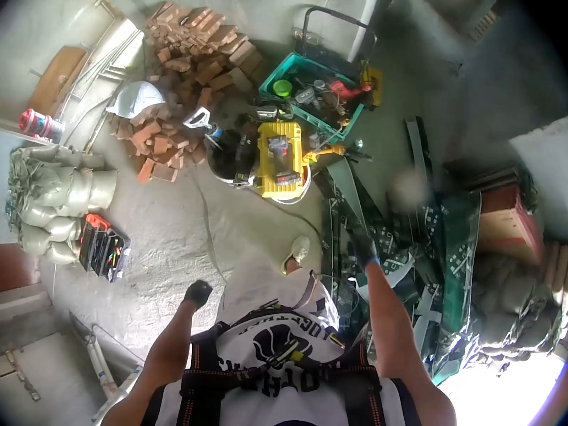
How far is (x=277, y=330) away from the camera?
33.7 centimetres

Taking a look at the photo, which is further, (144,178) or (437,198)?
(144,178)

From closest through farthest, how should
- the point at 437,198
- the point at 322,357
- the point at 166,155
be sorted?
1. the point at 322,357
2. the point at 437,198
3. the point at 166,155

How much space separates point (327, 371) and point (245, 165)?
3.301 ft

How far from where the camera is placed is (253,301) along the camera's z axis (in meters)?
0.589

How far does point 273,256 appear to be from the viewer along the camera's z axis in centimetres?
143.7

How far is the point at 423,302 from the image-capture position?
3.676 feet

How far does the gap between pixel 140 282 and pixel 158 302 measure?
9.32 inches

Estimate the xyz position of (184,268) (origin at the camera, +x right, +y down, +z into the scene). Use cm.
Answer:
(-73.4, 41.7, 147.0)

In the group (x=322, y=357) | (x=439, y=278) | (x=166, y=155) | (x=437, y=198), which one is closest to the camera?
(x=322, y=357)

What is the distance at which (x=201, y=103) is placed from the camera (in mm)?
1365

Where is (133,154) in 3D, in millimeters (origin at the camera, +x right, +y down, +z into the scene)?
(-1226, -489, 1432)

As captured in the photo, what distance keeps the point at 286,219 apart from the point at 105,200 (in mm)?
1518

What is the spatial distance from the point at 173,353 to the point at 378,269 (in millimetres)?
555

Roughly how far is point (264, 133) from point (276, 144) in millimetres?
111

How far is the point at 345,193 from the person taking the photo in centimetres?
128.4

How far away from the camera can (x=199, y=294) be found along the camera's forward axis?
64.6cm

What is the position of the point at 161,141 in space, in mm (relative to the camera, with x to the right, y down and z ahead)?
(-856, -514, 1308)

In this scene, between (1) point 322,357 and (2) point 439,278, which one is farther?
(2) point 439,278

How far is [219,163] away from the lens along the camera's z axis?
1.201 metres

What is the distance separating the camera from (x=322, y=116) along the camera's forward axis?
118.8cm

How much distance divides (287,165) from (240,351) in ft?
2.704

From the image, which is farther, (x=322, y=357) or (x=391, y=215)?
(x=391, y=215)
